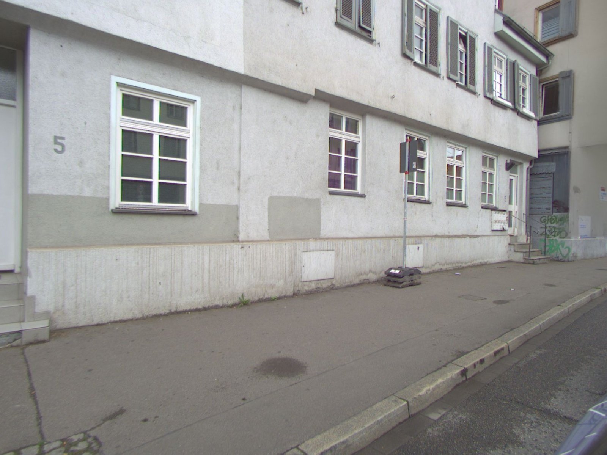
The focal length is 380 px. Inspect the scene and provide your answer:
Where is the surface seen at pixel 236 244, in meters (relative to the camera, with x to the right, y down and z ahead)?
(-1.04, 0.26, 5.84)

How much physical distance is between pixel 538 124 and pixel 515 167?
1660 mm

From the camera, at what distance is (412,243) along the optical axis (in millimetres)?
8924

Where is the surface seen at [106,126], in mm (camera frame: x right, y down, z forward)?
(-2531, -1245, 4794)

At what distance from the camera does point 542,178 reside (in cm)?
1427

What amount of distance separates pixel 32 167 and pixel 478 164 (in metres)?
11.0

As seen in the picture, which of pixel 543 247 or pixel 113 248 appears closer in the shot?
pixel 113 248

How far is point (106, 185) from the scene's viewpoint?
480 cm

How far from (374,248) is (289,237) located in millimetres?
2264

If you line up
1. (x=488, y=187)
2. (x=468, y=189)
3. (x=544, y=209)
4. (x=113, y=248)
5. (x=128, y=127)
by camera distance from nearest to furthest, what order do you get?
(x=113, y=248) → (x=128, y=127) → (x=468, y=189) → (x=488, y=187) → (x=544, y=209)

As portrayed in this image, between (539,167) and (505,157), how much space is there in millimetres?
2928

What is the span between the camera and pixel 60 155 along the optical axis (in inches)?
175

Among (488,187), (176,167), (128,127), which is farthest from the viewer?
(488,187)

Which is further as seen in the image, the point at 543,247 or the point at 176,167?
the point at 543,247

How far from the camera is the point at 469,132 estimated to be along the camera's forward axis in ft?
34.1

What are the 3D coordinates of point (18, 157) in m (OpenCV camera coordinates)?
(-3.64, -0.86, 4.75)

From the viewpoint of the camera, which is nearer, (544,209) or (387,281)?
(387,281)

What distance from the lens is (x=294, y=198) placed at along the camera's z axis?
6697 mm

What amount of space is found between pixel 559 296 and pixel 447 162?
14.5 ft

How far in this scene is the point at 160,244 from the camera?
514 centimetres

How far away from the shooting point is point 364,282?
7.85 meters

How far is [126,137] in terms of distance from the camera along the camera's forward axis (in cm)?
497

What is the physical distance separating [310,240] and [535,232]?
11.5 m
